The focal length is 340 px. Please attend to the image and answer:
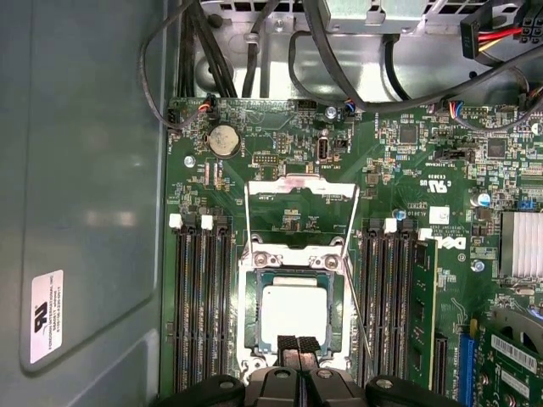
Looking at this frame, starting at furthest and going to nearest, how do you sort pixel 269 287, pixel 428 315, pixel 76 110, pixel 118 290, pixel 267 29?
pixel 267 29 → pixel 269 287 → pixel 428 315 → pixel 118 290 → pixel 76 110

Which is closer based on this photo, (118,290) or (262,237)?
(118,290)

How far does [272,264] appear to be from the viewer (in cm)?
22.1

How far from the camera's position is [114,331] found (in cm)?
17.1

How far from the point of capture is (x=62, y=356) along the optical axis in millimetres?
131

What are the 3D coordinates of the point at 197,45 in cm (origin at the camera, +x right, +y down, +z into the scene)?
(-5.4, -11.9, 24.4)

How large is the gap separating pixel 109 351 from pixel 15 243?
0.087 metres

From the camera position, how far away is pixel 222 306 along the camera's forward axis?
227mm

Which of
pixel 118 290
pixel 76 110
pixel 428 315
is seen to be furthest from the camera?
pixel 428 315

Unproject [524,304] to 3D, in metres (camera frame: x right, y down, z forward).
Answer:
(0.168, 0.064, 0.219)

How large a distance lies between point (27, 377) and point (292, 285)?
14.4 cm

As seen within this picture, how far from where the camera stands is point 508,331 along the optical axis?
0.611 feet

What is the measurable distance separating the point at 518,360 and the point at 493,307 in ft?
0.113

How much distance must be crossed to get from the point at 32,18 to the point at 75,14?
0.090 ft

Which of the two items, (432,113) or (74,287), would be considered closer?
(74,287)

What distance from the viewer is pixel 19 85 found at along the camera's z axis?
10.3cm

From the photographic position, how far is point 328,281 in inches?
8.67

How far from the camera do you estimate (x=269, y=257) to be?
0.727ft

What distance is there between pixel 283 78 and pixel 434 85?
10.7cm

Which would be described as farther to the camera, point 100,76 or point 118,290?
point 118,290

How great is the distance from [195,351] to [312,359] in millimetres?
126

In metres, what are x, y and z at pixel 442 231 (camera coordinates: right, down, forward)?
(0.114, 0.015, 0.222)

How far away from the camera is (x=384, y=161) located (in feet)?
0.735
